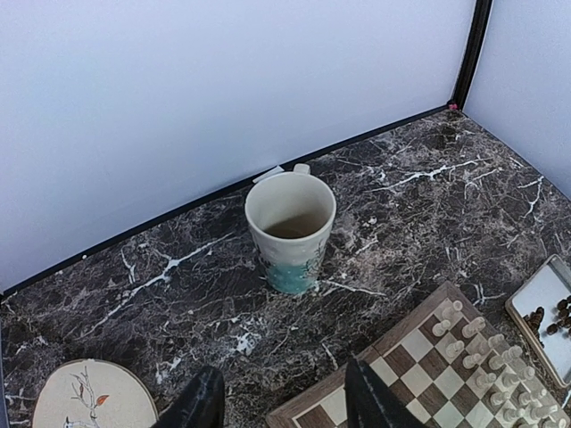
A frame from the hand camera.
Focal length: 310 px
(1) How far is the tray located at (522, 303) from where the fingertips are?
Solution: Approx. 44.5 centimeters
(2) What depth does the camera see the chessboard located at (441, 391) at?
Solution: Approx. 26.9 centimeters
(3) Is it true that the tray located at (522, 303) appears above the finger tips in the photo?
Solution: Yes
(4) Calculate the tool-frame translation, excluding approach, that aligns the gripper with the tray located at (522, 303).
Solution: 35.9 centimeters right / 17.1 centimeters down
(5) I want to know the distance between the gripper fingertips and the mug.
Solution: Approx. 28.0 centimeters
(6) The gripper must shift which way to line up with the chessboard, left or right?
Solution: Right
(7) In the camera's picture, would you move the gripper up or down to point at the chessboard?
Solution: Down
